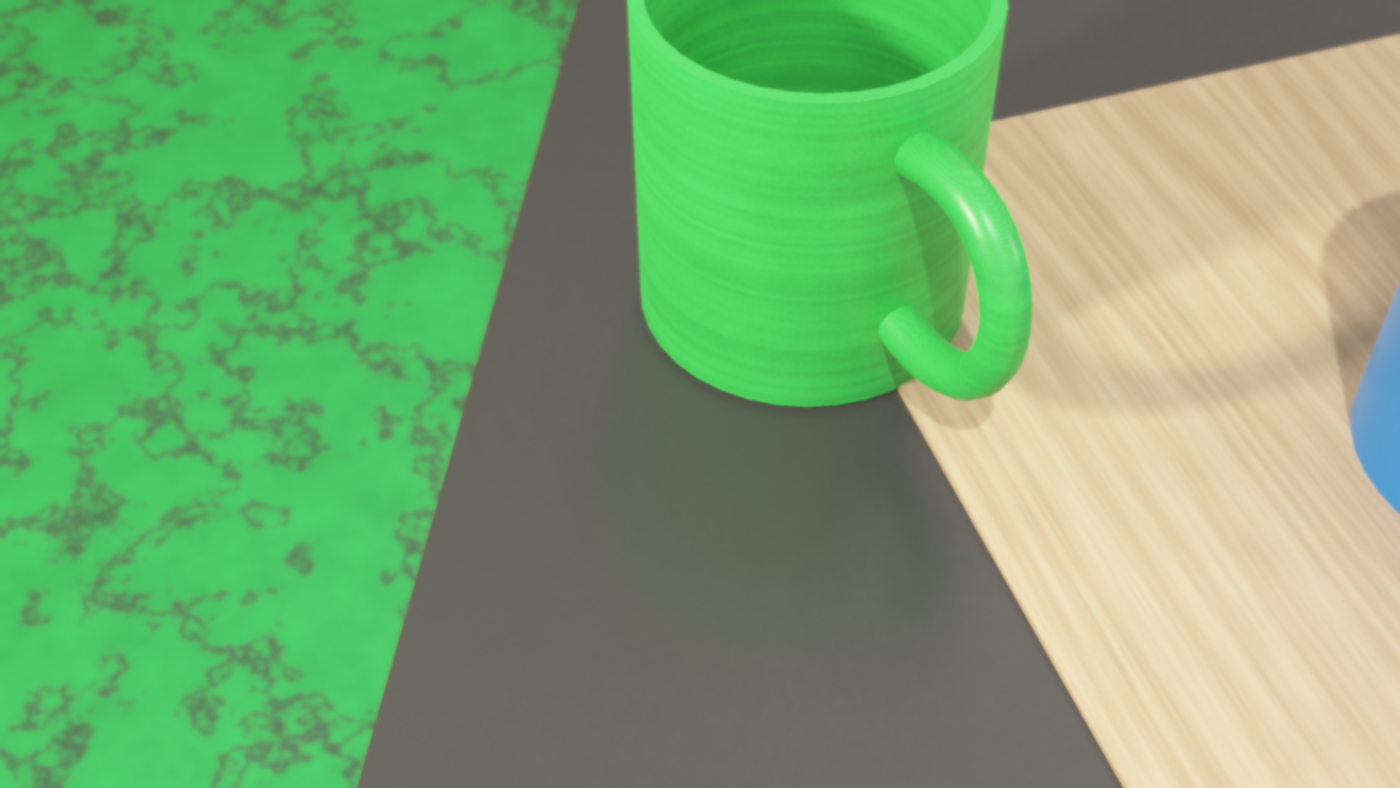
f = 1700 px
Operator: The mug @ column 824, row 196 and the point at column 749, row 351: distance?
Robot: 4.6 centimetres.
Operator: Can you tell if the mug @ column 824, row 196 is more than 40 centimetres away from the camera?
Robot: No.
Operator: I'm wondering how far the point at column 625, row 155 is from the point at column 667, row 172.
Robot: 9.3 centimetres.
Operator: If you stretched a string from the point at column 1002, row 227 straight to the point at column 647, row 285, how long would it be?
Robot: 9.6 centimetres.
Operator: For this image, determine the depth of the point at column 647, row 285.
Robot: 37.5 centimetres.
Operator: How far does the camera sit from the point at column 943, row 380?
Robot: 33.7 centimetres.
